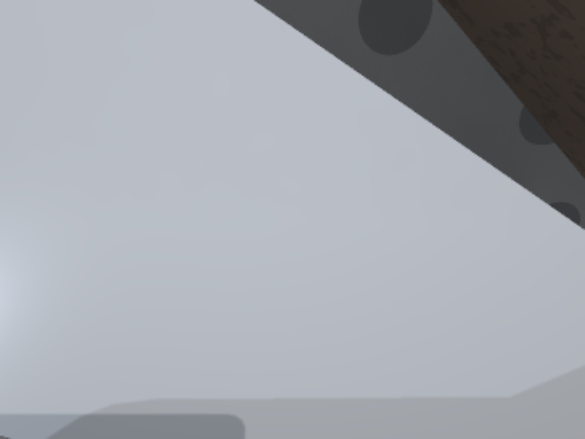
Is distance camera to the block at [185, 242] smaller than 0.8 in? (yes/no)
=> no
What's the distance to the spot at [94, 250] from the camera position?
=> The distance from the camera to the spot at [94, 250] is 1.4 in.
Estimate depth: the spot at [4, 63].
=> The distance from the camera to the spot at [4, 63] is 1.2 in.
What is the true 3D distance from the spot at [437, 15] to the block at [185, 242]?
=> Going straight from the spot at [437, 15] to the block at [185, 242] covers 3.4 in.
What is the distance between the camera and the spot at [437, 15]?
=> The distance between the lens and the spot at [437, 15] is 3.9 in.
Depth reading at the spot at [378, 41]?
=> In this image, the depth of the spot at [378, 41] is roughly 4.0 in.
